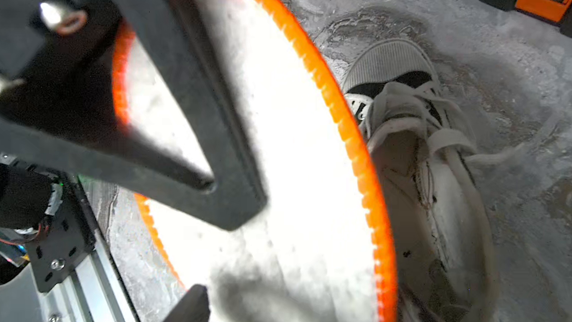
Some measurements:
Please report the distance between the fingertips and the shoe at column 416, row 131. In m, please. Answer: About 0.126 m.
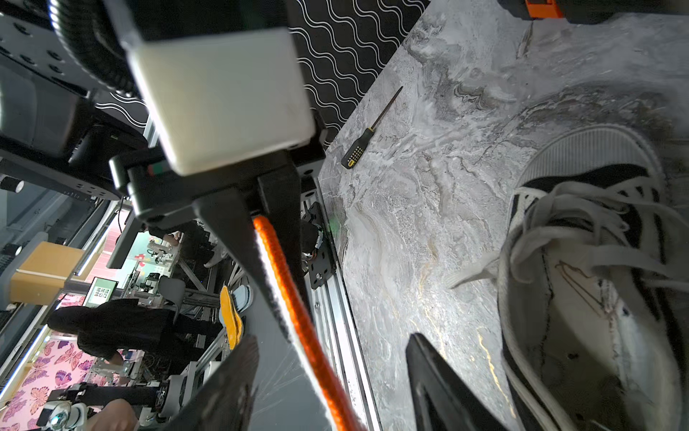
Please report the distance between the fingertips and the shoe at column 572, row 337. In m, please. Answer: About 0.200 m.
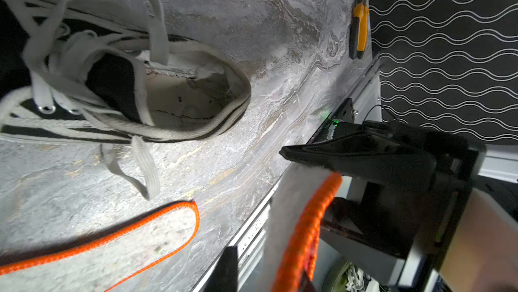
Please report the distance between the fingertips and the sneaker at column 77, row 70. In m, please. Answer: About 0.140 m.
